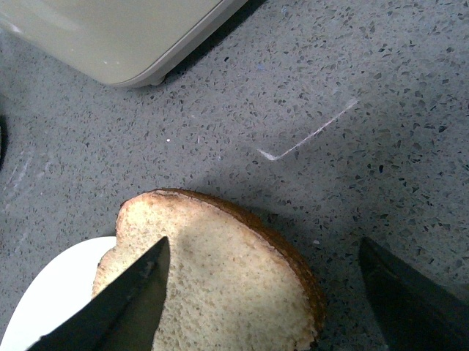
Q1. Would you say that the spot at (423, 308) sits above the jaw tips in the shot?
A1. no

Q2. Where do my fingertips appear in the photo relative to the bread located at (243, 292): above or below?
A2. above

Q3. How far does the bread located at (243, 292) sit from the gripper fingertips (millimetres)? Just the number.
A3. 17

